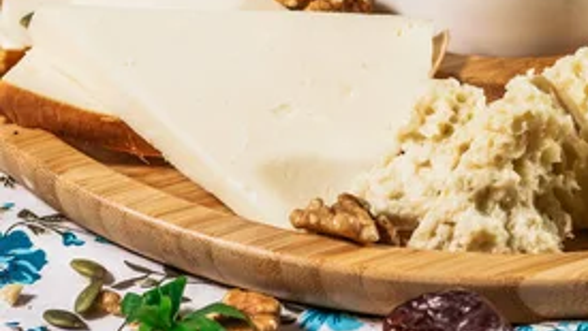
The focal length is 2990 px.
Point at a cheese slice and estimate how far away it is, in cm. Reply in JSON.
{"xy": [249, 92], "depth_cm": 67.5}
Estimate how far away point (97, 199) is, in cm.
66.6
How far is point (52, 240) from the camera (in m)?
0.675
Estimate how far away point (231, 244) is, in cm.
64.8
